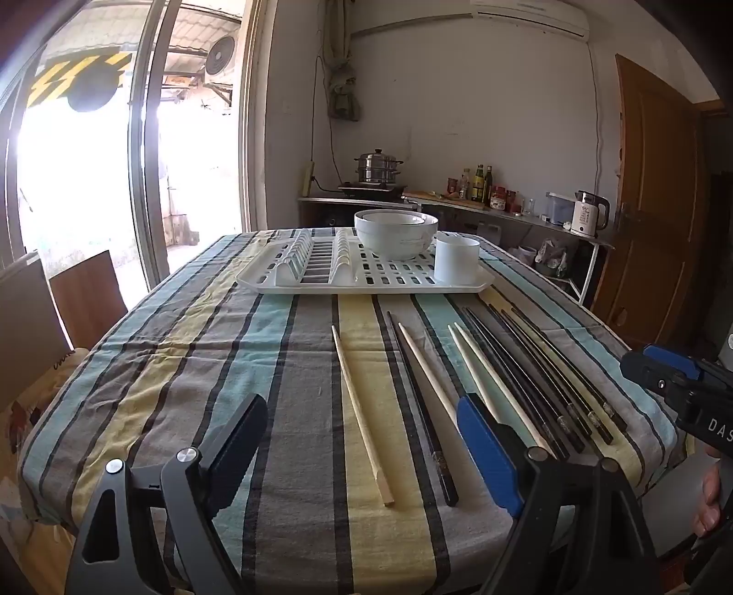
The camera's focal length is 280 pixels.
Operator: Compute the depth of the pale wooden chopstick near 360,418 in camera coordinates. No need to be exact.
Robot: ~194 millimetres
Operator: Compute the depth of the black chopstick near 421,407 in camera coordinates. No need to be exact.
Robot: ~207 millimetres
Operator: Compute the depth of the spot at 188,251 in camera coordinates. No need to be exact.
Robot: ~2499 millimetres
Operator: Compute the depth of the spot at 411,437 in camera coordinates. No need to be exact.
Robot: ~184 millimetres
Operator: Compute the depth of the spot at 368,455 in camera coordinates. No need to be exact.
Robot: ~170 millimetres
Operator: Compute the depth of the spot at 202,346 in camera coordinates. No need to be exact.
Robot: ~261 millimetres
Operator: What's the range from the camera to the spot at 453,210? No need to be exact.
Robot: ~1595 millimetres
